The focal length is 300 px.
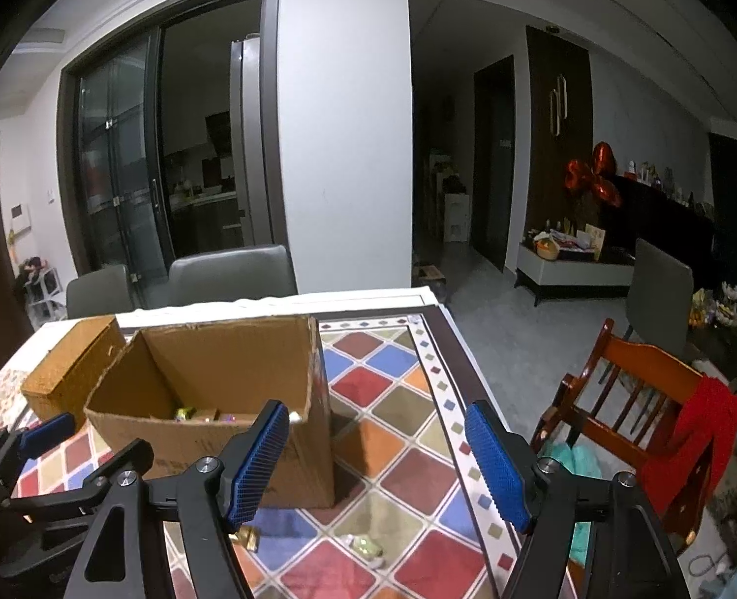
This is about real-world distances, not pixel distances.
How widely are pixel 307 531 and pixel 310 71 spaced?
147.8cm

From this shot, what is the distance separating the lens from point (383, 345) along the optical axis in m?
0.513

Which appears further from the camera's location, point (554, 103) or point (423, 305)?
point (554, 103)

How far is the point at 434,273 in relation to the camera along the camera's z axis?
2.021 metres

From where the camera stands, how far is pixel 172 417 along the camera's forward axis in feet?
1.087

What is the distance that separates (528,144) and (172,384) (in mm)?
2536

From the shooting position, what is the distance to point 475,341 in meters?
1.715

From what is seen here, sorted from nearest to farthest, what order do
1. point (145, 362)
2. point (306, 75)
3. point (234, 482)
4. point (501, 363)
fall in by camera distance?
point (234, 482) → point (145, 362) → point (306, 75) → point (501, 363)

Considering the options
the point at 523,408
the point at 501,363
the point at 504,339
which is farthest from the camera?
the point at 504,339

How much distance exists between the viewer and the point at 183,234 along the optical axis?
10.228 ft

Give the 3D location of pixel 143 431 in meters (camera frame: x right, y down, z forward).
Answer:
(-0.183, 0.102, 0.178)

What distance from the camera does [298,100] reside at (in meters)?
1.094

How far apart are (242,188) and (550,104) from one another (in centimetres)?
222.4

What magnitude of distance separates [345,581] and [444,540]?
0.102 metres

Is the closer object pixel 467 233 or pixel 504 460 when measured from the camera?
pixel 504 460

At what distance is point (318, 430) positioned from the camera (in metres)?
0.218

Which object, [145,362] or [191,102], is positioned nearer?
[145,362]

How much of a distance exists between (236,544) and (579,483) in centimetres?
30.6

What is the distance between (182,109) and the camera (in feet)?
8.488

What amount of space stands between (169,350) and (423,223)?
371.1 cm

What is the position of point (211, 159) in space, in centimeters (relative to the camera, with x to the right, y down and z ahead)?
(-195.2, -177.4, 313.0)

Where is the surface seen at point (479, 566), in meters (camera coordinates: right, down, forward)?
(0.101, 0.241, 0.182)

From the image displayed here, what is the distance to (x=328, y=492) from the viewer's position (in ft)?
0.775
